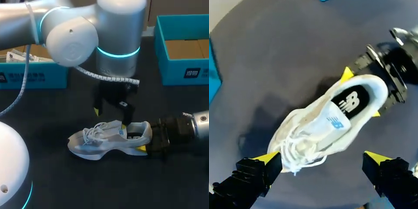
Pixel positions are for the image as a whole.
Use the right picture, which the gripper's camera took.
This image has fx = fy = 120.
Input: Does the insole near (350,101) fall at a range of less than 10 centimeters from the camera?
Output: no
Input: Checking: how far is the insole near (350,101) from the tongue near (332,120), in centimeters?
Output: 7.8
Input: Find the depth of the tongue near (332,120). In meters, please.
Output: 0.171
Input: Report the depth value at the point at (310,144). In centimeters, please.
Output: 18.8
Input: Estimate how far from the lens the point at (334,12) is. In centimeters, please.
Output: 25.0
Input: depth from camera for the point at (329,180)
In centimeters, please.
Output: 27.3
